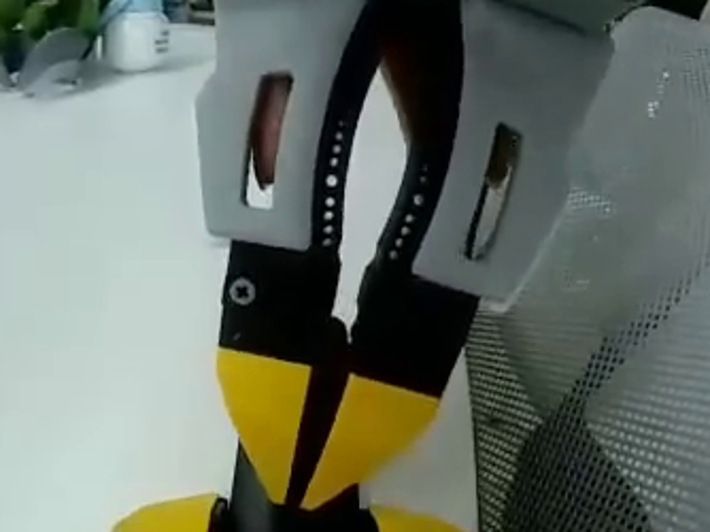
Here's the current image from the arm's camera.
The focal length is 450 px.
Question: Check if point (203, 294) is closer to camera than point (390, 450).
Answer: no

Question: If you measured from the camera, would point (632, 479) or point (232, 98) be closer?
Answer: I'd say point (232, 98).

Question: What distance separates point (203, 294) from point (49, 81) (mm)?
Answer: 457 millimeters

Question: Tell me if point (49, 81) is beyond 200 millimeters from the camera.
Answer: yes

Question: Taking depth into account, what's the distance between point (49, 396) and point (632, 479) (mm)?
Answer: approx 213 millimeters

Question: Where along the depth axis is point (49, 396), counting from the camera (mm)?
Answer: The camera is 130 millimeters from point (49, 396).

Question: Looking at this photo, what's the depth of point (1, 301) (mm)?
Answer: I'd say 159 millimeters.

